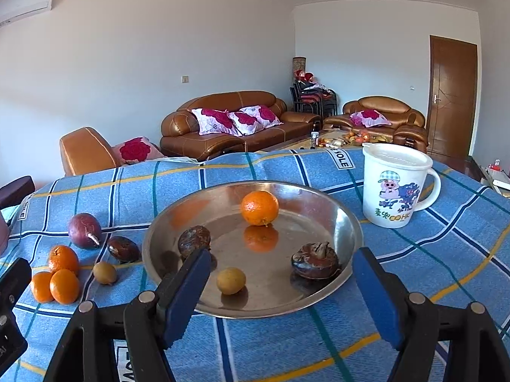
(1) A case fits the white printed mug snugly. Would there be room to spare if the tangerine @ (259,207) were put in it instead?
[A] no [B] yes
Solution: [B]
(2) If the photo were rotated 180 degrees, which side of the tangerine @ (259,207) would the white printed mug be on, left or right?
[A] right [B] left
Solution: [B]
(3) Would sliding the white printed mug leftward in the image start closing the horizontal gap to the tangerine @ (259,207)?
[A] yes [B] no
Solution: [A]
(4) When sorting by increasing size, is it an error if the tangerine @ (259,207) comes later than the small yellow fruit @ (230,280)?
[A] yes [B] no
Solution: [B]
